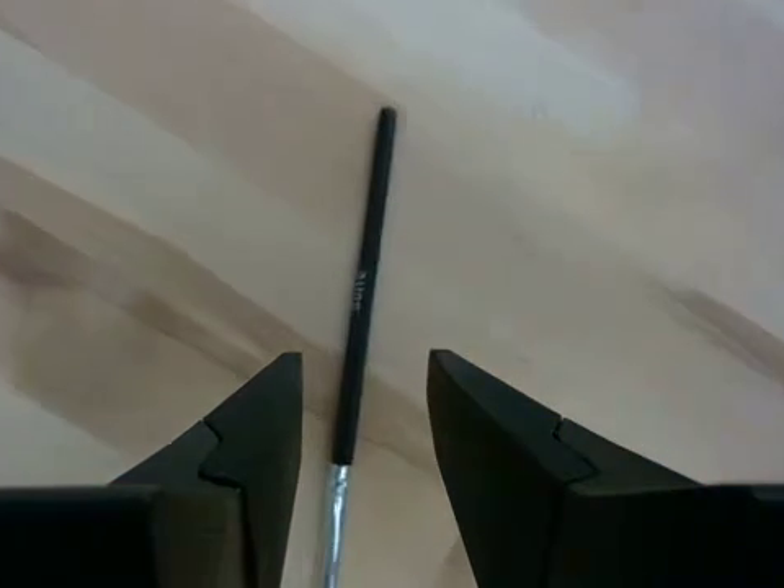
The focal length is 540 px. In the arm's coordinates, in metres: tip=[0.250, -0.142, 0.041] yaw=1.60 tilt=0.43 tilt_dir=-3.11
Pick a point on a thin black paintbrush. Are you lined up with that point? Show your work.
Thin black paintbrush: pixel (361, 278)
Going straight down, the gripper lands at: (361, 367)
Gap right in the image ~ 0.000 m
Gap up in the image ~ 0.026 m
Image right, in the arm's axes = (cos(yaw), sin(yaw)) = (cos(1.60), sin(1.60)) = (-0.029, 1.000)
Image up, in the arm's axes = (-sin(yaw), cos(yaw)) = (-1.000, -0.029)
Move = gap right * image right + gap up * image up = 0.000 * (-0.029, 1.000) + 0.026 * (-1.000, -0.029) = (-0.026, -0.001) m
New position = tip + move = (0.250, -0.142) + (-0.026, -0.001) = (0.224, -0.143) m
Length of the move = sqrt((-0.026)**2 + (-0.001)**2) = 0.026 m
Lined up (within 0.02 m)? 0.026 >= 0.02, so no
